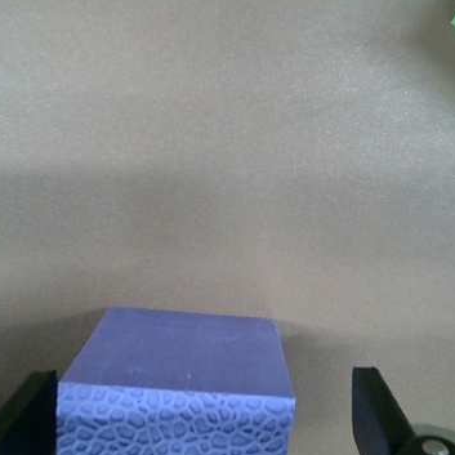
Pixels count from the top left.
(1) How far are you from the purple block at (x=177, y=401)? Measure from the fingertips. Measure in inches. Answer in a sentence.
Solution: The purple block at (x=177, y=401) sits 2 inches from the gripper's fingertips.
